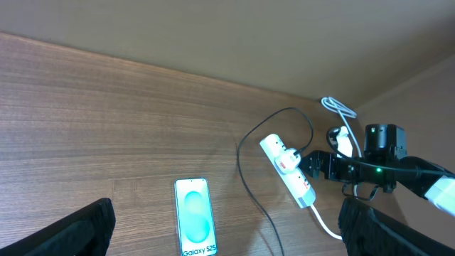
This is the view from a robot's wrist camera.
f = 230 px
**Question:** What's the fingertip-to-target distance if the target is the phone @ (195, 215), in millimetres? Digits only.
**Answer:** 376

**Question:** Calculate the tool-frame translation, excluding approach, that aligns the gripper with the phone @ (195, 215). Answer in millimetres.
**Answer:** 62 to the left, then 272 down

